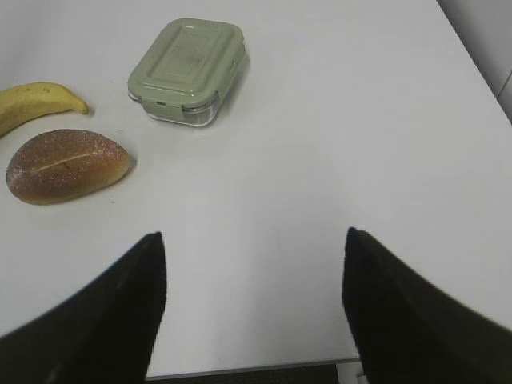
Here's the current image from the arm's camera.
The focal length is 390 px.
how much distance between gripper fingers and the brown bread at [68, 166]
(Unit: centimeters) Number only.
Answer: 30.7
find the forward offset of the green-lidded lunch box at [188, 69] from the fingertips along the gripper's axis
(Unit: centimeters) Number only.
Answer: 33.7
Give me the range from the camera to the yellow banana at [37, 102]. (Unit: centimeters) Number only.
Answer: 45.1
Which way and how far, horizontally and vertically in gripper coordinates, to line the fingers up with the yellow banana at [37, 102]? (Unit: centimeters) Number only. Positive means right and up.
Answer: [-24.0, -3.6]
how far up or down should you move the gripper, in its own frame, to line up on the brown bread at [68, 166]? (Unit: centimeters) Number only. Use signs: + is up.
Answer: -7.0
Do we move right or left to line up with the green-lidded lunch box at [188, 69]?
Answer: left
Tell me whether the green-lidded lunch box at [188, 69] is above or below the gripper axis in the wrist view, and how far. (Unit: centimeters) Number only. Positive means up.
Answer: 0.4
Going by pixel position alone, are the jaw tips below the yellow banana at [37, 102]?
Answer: yes
